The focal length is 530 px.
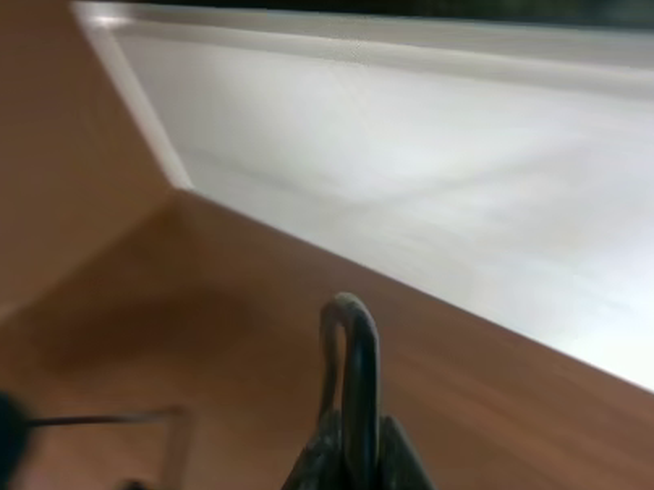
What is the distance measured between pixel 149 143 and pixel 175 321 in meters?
0.409

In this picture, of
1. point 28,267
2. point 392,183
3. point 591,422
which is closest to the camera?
point 591,422

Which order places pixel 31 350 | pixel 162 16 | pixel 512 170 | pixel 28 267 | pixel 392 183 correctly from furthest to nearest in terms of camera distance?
pixel 28 267, pixel 31 350, pixel 162 16, pixel 392 183, pixel 512 170

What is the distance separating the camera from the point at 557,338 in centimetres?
63.4

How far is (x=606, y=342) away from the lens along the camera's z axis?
22.72 inches

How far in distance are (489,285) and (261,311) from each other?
37.0 cm

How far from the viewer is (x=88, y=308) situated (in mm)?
975

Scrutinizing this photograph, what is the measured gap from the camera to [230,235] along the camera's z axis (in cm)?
102.8

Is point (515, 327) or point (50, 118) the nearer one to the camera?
point (515, 327)

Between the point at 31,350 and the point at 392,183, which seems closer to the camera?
the point at 392,183

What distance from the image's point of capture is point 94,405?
797 millimetres

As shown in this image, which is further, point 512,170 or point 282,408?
point 282,408

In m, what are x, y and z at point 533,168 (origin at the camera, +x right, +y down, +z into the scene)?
(0.200, -0.074, 0.496)

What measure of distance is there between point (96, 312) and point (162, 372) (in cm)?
23.2

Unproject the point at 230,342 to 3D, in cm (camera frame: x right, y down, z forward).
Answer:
(-14.6, 14.9, 81.8)

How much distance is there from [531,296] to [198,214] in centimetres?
72.3

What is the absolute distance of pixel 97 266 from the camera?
1.071 metres

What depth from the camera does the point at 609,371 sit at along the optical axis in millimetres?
606

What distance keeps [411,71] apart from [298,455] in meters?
0.465

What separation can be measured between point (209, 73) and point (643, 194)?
621 millimetres

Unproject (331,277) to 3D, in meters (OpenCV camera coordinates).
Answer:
(0.008, 0.053, 0.865)

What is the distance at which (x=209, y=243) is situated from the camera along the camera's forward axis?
1.027 meters

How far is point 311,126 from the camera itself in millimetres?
709
